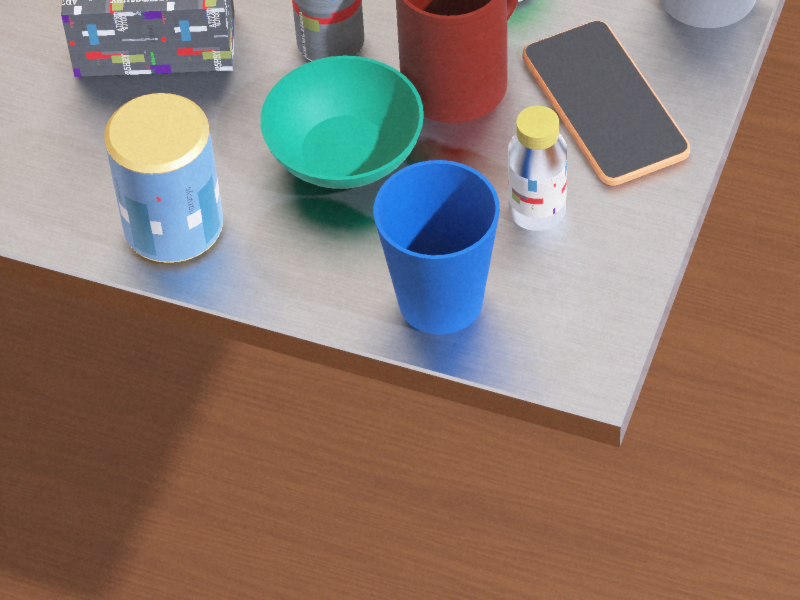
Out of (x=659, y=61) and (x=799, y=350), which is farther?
(x=799, y=350)

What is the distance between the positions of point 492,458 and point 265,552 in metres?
0.246

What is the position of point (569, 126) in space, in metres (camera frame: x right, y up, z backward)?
(0.127, 0.130, -1.867)

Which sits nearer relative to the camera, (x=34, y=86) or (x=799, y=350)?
(x=34, y=86)

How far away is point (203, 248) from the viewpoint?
1.810 meters

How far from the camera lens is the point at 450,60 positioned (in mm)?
1826

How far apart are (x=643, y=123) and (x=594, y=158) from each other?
0.050m

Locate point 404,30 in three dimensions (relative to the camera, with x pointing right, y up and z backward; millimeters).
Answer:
(3, 198, -1829)

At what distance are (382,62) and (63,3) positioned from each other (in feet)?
0.814

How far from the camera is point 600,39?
6.286 ft

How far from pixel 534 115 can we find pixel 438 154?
0.425 ft

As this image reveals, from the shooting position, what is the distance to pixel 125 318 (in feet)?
8.527

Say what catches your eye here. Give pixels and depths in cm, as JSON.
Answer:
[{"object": "can", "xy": [164, 177], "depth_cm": 173.1}, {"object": "cup", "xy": [438, 225], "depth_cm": 176.6}]

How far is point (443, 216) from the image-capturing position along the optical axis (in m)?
1.759

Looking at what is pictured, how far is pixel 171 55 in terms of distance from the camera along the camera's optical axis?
190.7 cm

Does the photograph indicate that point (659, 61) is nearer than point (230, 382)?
Yes

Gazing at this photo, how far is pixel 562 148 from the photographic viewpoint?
5.796ft

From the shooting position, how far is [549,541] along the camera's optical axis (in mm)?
2417
